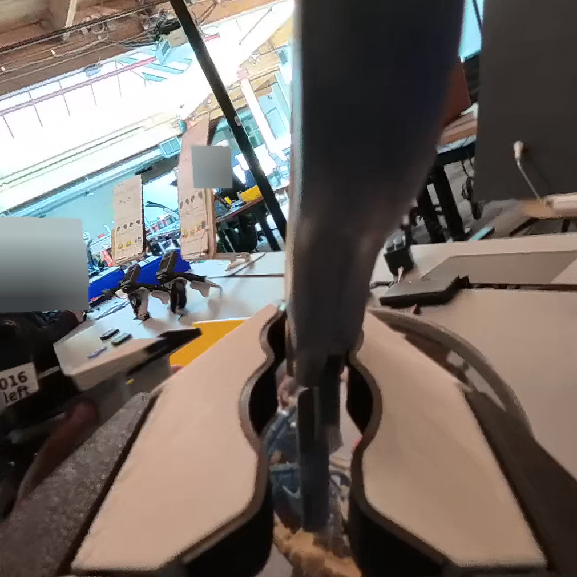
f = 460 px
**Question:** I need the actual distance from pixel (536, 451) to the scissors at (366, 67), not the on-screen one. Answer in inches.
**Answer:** 2.6 inches.

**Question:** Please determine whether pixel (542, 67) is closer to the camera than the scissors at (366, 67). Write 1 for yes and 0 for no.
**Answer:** 0

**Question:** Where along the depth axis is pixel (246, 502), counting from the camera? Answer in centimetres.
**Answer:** 6.9 centimetres.

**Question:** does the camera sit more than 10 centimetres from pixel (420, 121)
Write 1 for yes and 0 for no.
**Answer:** 0

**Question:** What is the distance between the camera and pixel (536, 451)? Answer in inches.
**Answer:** 3.0 inches.

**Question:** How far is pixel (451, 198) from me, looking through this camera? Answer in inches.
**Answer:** 108.7 inches.

